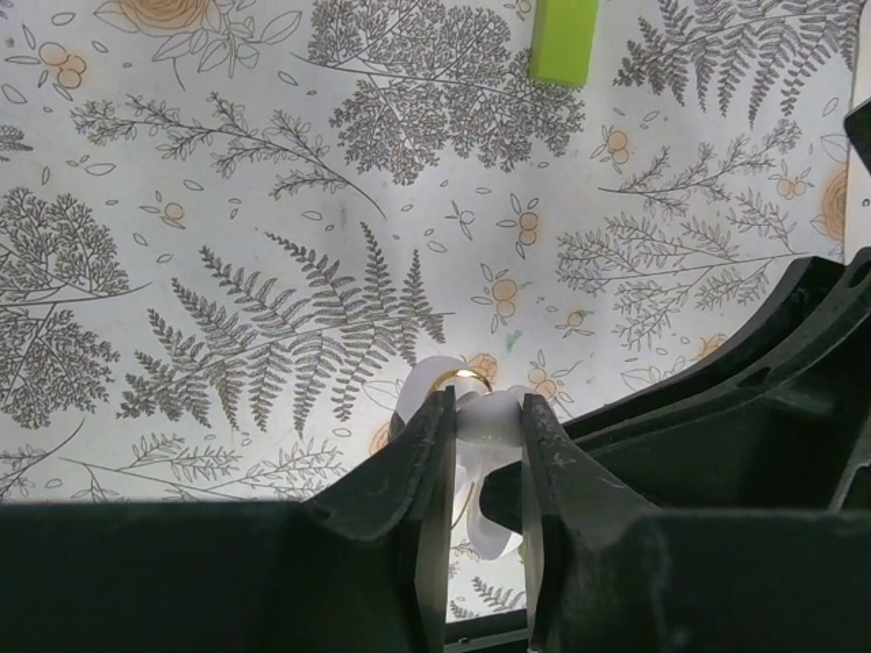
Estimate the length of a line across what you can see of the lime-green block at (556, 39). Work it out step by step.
True size: about 2.7 cm
Edges: (534, 36), (590, 44)
Apparent size = sqrt((590 - 534)^2 + (44 - 36)^2) = 57 px
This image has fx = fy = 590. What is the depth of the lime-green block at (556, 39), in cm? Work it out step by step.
Depth = focal length * true size / apparent size = 590 * 2.7 / 57 = 27.9 cm
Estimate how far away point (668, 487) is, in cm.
15.0
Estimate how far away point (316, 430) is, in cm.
29.6
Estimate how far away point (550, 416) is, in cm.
12.4
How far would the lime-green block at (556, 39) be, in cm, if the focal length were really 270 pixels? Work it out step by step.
Depth = focal length * true size / apparent size = 270 * 2.7 / 57 = 12.8 cm
